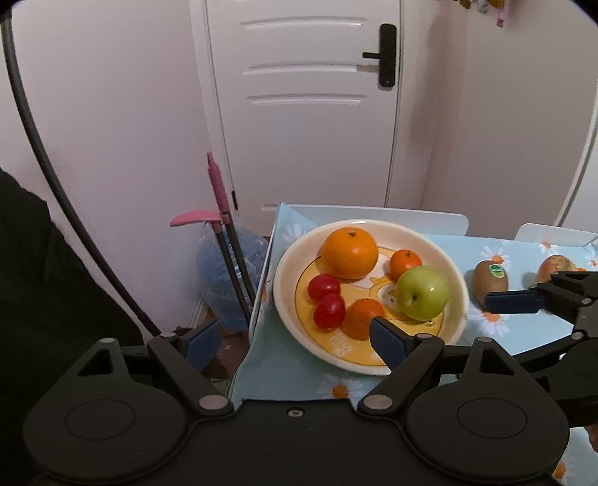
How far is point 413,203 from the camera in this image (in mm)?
1306

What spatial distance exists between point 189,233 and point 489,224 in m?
1.06

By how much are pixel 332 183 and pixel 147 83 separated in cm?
91.6

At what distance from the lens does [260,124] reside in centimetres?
110.2

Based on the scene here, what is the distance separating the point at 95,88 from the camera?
0.44m

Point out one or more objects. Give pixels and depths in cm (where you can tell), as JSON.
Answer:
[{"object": "kiwi", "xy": [490, 278], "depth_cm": 26.1}, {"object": "white door", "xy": [310, 112], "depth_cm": 105.0}, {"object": "cream bowl", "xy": [292, 269], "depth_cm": 29.8}, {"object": "yellow-red apple", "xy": [557, 266]}, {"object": "blue water bottle", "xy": [213, 272]}, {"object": "green apple", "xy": [422, 292], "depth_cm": 23.4}]

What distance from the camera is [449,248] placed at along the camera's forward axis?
0.34m

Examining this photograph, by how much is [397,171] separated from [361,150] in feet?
0.65

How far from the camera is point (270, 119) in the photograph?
3.564 feet

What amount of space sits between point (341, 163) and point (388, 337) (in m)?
1.19

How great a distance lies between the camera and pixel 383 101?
97.3 cm

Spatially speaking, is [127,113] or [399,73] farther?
[399,73]

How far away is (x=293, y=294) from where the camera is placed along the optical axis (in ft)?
0.94

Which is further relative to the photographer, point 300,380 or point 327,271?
point 327,271

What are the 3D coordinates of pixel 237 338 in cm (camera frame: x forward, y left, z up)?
(104.8, 23.2, -31.2)

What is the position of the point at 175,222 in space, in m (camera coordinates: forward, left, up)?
(0.495, 0.230, 0.069)

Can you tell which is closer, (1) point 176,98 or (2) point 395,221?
(2) point 395,221

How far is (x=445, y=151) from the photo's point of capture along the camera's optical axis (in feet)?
3.15
